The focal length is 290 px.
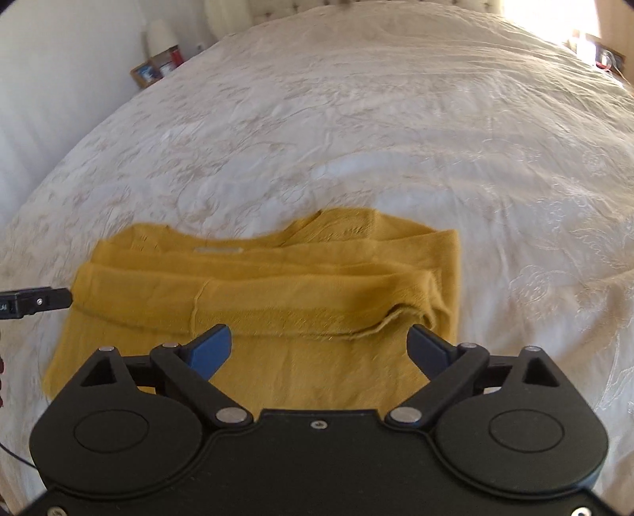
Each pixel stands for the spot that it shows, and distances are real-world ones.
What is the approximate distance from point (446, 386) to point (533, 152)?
1.234 ft

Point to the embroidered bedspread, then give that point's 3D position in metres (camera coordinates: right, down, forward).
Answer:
(396, 118), at (0.108, -0.208, 0.381)

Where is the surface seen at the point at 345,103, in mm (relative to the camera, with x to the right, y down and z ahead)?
(40, -264, 439)

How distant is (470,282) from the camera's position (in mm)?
217

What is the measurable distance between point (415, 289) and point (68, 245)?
0.51 meters

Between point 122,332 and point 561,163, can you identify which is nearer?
point 122,332

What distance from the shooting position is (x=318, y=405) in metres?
0.17

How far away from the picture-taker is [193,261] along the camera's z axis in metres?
0.27

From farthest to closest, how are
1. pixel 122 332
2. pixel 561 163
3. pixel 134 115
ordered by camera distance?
pixel 134 115 > pixel 561 163 > pixel 122 332

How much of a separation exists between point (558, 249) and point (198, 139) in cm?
55.2

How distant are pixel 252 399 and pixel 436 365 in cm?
13.1

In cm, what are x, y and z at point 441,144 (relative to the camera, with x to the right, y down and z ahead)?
(14.9, -14.7, 32.4)

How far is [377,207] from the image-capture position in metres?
0.27

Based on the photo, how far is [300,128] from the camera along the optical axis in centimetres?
40.0

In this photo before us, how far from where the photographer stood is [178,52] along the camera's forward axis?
119.6 centimetres

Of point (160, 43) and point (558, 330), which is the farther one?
point (160, 43)

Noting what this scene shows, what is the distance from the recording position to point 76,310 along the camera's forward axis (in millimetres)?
254

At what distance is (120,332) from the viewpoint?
0.23 metres
